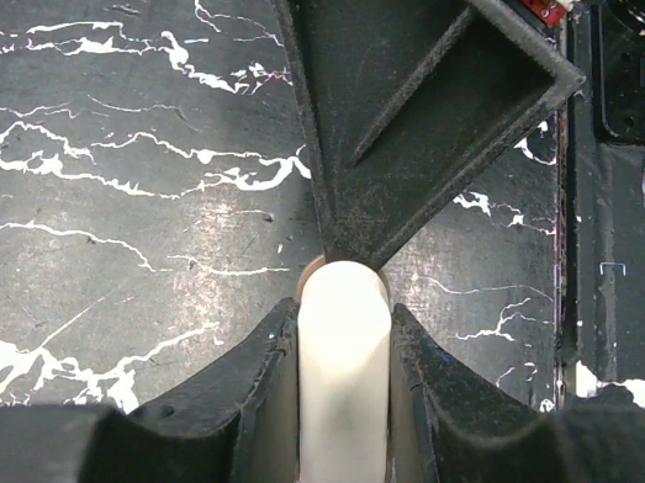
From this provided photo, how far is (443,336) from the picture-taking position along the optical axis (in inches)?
9.55

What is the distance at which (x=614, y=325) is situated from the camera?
25.2cm

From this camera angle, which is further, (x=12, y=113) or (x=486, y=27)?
(x=12, y=113)

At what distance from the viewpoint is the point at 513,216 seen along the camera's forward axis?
26.2 cm

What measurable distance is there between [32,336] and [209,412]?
0.189m

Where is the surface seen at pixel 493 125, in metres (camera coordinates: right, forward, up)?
(0.037, 0.113, 0.025)

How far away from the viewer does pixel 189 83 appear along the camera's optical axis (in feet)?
0.879

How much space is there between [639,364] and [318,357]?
0.204 metres

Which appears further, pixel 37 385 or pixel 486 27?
pixel 37 385

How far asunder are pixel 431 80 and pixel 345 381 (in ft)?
0.225

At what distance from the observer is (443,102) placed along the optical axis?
11.5 centimetres

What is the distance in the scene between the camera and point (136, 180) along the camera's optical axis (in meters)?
0.252

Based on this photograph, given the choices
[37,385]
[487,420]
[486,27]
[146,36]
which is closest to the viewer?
[487,420]

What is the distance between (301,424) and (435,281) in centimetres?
14.3

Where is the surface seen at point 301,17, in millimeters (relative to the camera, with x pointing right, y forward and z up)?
(-4, 116, 48)

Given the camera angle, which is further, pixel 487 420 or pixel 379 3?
pixel 379 3

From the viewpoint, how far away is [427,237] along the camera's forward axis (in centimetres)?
25.5

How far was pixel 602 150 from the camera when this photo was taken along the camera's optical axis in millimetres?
279

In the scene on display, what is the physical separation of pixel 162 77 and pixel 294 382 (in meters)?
0.204

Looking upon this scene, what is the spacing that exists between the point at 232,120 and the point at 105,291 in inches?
3.91

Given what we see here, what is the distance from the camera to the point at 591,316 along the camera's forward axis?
253 millimetres

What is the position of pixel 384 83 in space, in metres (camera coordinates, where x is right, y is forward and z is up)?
(0.014, 0.118, 0.035)

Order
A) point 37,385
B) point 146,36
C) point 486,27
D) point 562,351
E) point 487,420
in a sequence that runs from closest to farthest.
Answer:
1. point 487,420
2. point 486,27
3. point 37,385
4. point 562,351
5. point 146,36
